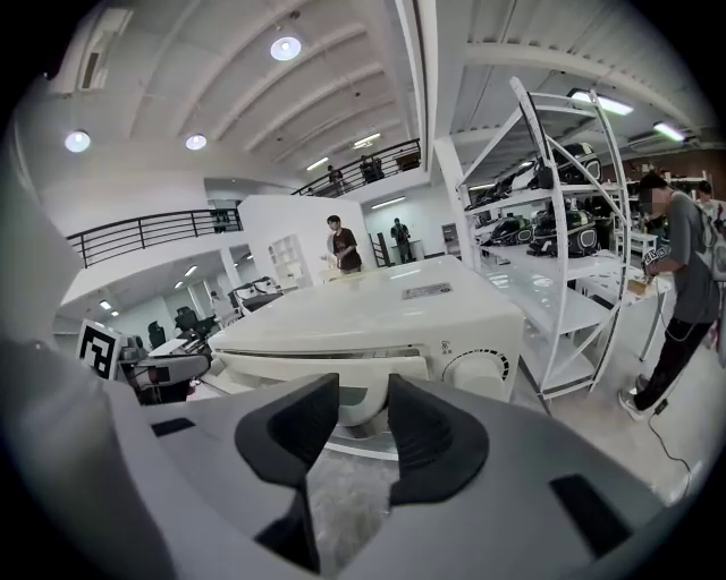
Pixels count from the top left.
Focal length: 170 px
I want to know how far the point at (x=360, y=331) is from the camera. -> 0.13 meters
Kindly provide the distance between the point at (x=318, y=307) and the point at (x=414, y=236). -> 5.52 meters
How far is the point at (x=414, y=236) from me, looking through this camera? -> 5.17 meters
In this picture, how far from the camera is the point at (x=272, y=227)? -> 4.06 meters
